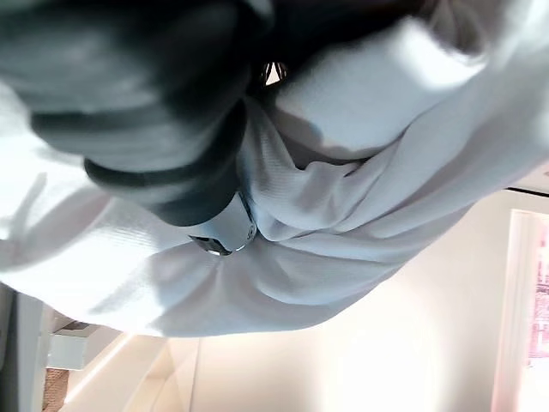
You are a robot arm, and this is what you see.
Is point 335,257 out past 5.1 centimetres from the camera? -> yes
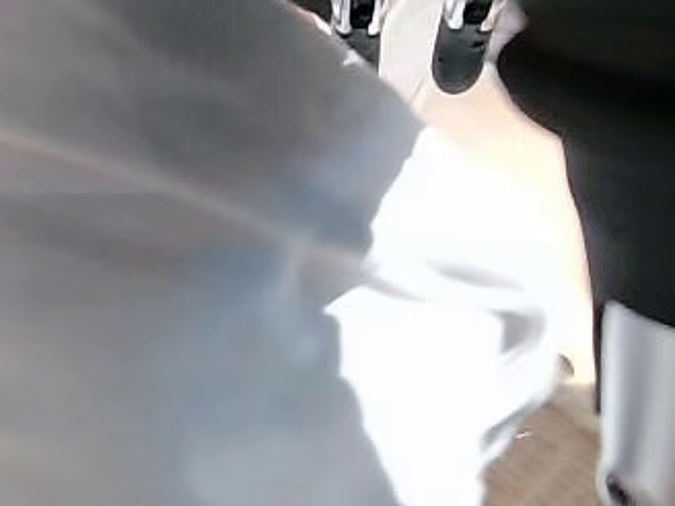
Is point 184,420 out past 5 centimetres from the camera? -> yes
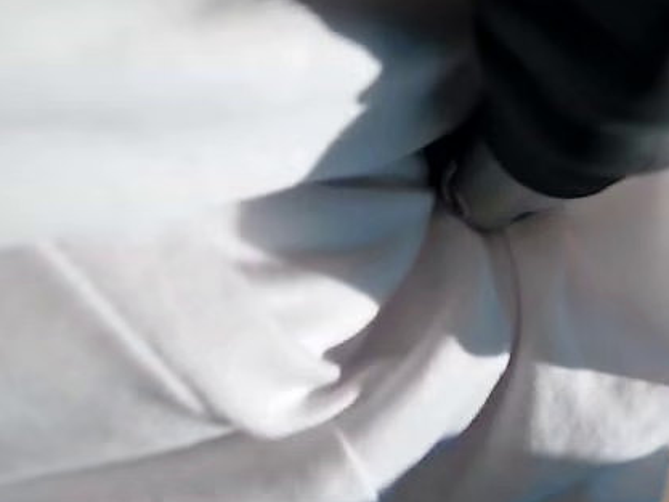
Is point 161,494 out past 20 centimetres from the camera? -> no
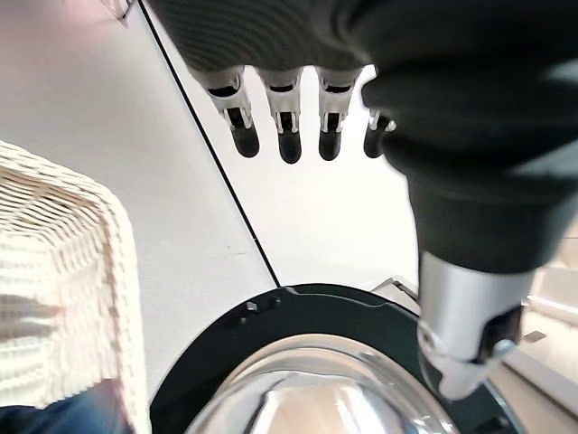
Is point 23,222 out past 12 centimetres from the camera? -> yes
